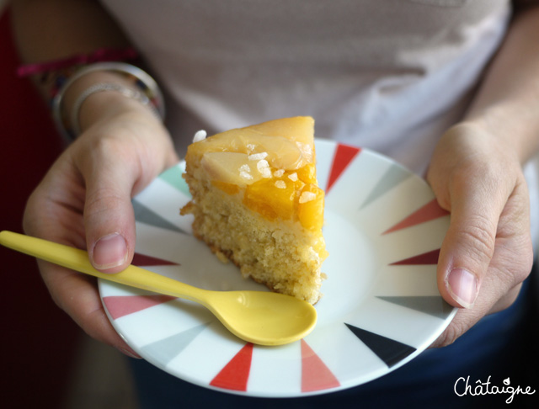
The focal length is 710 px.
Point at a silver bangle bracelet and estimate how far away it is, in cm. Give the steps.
Location: (119, 68)
Edge pixels: (52, 109), (154, 80)
Span in pixels = sqrt((154 - 52)^2 + (109 - 80)^2) = 106 px
Real span ≈ 7.1 cm
Distance = focal length * real span / span in pixels = 710 * 7.1 / 106 = 47.6 cm
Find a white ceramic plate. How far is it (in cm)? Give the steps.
Location: (349, 306)
Edge pixels: (112, 321), (435, 258)
Span in pixels = sqrt((435 - 112)^2 + (321 - 258)^2) = 329 px
Real span ≈ 15.6 cm
Distance = focal length * real span / span in pixels = 710 * 15.6 / 329 = 33.7 cm
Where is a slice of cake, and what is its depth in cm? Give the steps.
Location: (262, 203)
Edge pixels: (232, 130), (301, 299)
Span in pixels = sqrt((301 - 232)^2 + (299 - 130)^2) = 183 px
Real span ≈ 9.0 cm
Distance = focal length * real span / span in pixels = 710 * 9.0 / 183 = 34.9 cm
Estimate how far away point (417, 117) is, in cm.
45.8
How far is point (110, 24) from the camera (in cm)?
51.3
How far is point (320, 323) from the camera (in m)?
0.331
